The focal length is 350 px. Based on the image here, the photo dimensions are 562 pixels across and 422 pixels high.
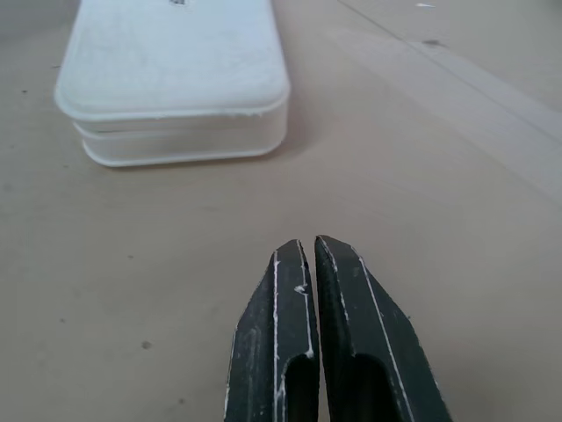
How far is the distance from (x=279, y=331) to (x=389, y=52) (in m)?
0.182

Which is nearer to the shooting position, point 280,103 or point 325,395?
point 325,395

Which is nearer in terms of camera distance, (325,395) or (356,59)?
(325,395)

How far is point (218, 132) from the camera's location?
12.7cm

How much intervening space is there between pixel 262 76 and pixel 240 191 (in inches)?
1.74

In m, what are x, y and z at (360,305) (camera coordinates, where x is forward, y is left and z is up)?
(0.066, -0.016, -0.018)

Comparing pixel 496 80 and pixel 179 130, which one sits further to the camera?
pixel 496 80

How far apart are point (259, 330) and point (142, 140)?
91 mm

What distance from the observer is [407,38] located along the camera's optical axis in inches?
7.97

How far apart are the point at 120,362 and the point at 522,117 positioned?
0.644ft

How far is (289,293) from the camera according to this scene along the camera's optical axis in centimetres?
6.9

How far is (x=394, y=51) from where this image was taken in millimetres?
193

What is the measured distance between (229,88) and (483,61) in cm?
15.5

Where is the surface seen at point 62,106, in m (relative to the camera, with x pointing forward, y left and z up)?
(0.118, 0.073, 0.036)

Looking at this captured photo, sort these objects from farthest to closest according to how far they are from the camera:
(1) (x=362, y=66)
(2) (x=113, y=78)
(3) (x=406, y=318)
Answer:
(1) (x=362, y=66) → (2) (x=113, y=78) → (3) (x=406, y=318)

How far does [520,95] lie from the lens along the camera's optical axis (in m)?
0.177

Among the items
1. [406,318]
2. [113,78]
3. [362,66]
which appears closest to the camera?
[406,318]

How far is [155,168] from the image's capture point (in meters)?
0.131

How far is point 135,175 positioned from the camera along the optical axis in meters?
0.129

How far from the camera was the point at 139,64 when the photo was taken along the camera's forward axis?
127 mm

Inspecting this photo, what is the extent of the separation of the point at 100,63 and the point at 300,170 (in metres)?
0.084

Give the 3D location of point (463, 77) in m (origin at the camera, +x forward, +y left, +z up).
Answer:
(0.183, -0.099, 0.071)

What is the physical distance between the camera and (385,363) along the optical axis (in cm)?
5.7
